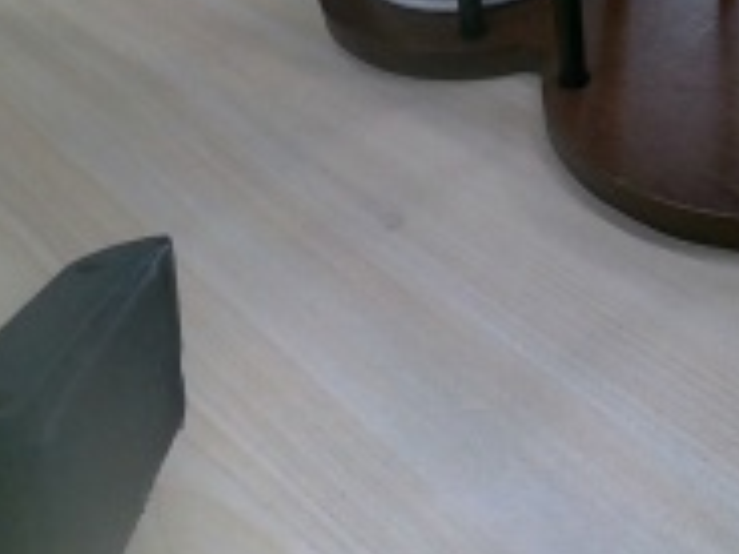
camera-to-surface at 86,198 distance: 249 millimeters
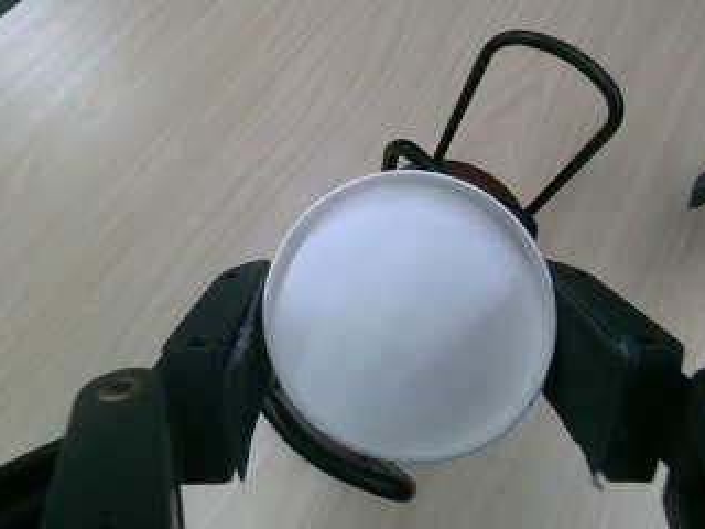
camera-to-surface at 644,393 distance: 69 millimeters
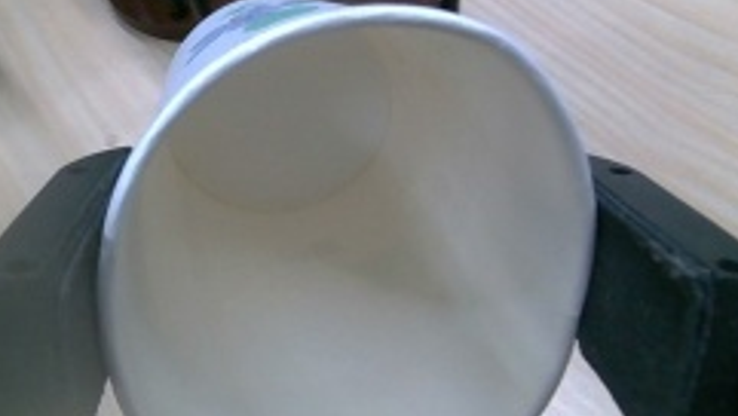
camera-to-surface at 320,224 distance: 148 millimeters
